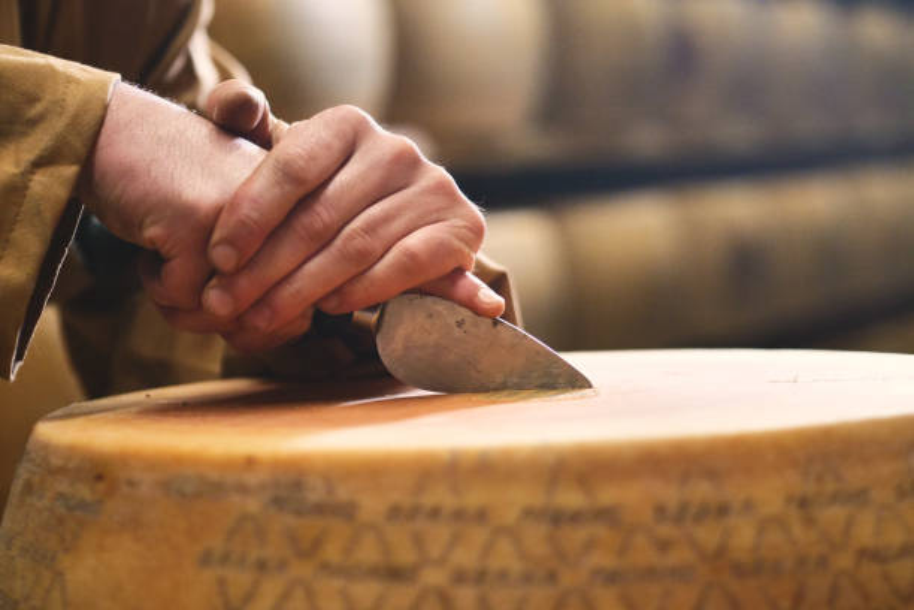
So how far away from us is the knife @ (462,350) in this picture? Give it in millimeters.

564 millimeters

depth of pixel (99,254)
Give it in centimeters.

83.7 centimeters

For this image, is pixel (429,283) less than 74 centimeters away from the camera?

Yep

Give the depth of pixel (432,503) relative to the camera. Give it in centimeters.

45.9 centimeters

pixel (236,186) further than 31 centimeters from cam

Yep

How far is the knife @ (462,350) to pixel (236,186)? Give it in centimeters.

10.1 centimeters

